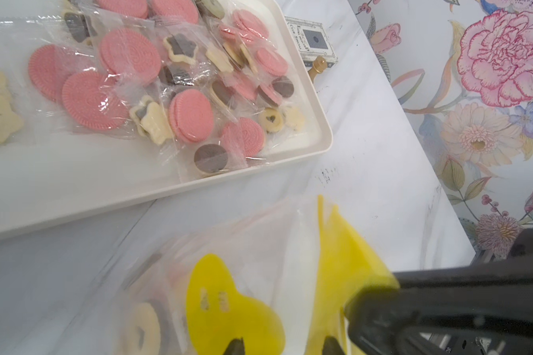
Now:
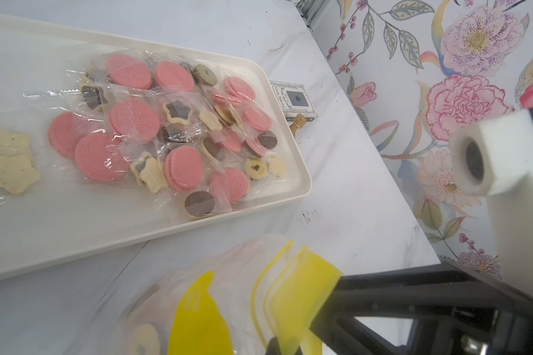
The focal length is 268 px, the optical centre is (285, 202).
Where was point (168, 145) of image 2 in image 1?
[172, 88]
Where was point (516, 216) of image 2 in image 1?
moved
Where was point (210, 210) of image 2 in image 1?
[224, 166]
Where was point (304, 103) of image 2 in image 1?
[323, 45]
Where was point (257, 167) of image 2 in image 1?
[273, 118]
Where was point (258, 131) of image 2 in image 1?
[273, 76]
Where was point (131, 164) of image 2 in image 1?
[130, 109]
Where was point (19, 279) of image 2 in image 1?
[10, 243]
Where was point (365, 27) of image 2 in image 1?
out of view
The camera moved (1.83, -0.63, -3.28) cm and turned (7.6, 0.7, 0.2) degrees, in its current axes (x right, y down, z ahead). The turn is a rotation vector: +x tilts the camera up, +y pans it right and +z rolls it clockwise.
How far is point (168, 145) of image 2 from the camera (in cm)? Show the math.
In image 1: (172, 88)
Lens distortion: small, but non-square pixels can throw off triangulation
Depth ≈ 26.9 cm
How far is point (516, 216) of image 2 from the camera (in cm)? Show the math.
In image 1: it moved, so can't triangulate
Depth ≈ 10.9 cm
